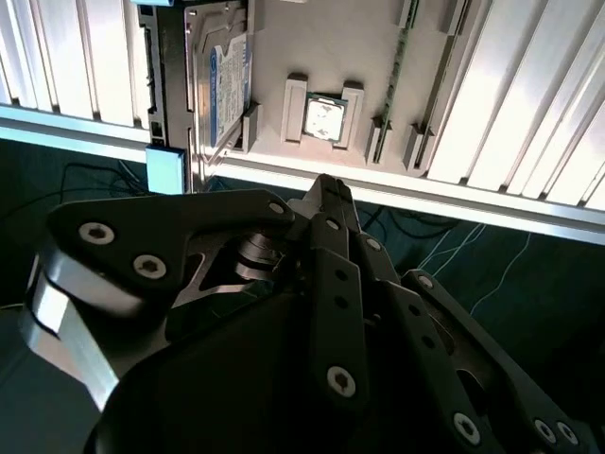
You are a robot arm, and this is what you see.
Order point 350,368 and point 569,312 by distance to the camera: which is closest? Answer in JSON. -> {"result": "point 350,368"}
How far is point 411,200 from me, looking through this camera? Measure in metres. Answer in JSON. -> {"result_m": 0.373}
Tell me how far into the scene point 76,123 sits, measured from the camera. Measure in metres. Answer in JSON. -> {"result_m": 0.357}
